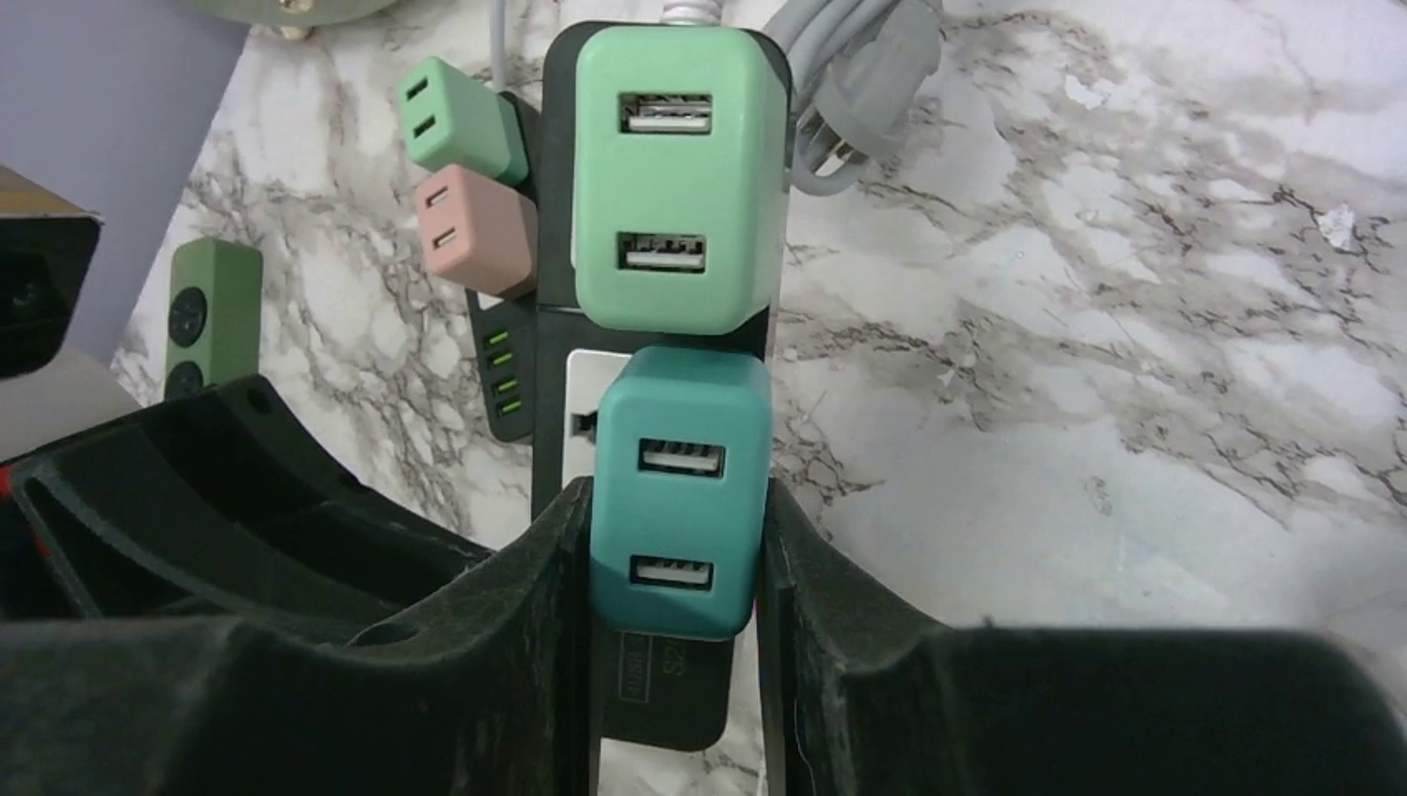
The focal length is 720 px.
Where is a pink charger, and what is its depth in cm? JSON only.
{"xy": [477, 214], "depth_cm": 26.8}
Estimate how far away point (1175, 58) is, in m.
0.235
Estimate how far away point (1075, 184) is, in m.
0.244
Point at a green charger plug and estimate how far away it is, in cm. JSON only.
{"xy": [681, 87], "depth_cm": 10.0}
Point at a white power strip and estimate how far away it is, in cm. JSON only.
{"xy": [593, 365], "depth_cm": 15.0}
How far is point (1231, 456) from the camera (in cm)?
21.6
